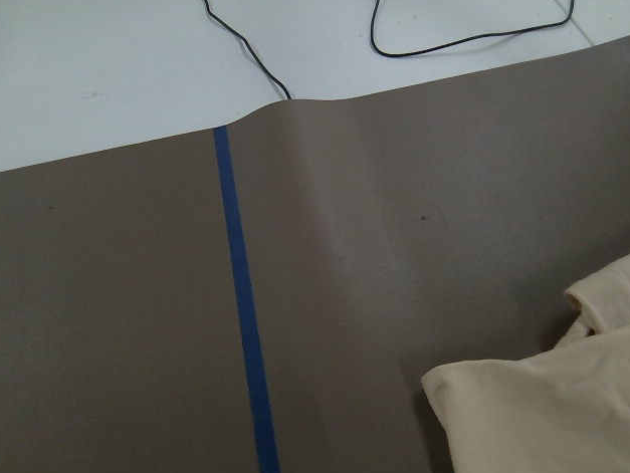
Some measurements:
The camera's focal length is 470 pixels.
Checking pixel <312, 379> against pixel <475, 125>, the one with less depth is pixel <312, 379>.
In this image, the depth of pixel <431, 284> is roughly 0.273m.
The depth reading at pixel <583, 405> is 0.232m.
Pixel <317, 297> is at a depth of 0.274m.
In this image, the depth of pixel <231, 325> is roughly 0.269m.
